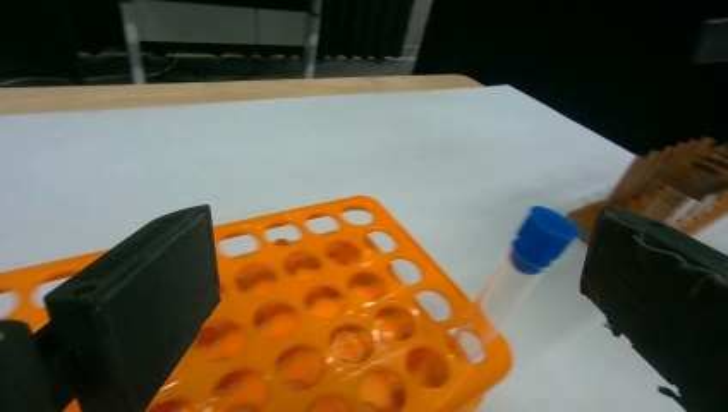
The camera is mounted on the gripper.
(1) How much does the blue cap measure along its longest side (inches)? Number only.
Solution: 0.9
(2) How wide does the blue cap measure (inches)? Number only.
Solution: 0.5
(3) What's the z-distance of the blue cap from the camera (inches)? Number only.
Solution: 4.5
